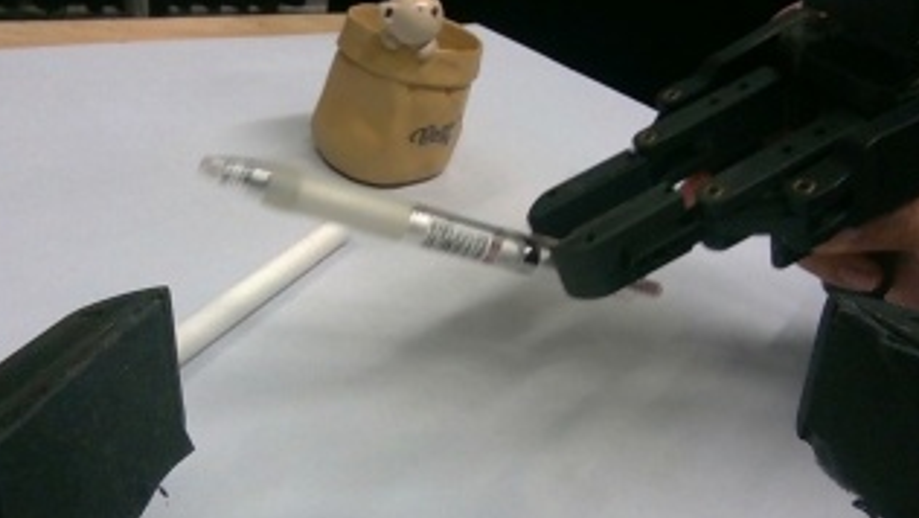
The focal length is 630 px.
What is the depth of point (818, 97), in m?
0.193
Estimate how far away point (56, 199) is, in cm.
26.9
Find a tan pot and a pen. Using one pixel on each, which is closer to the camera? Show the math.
Tan pot: at (396, 77), depth ~ 31.2 cm
Pen: at (376, 216), depth ~ 16.9 cm
Comparison: 16.9 < 31.2
Answer: pen
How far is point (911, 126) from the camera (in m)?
0.160
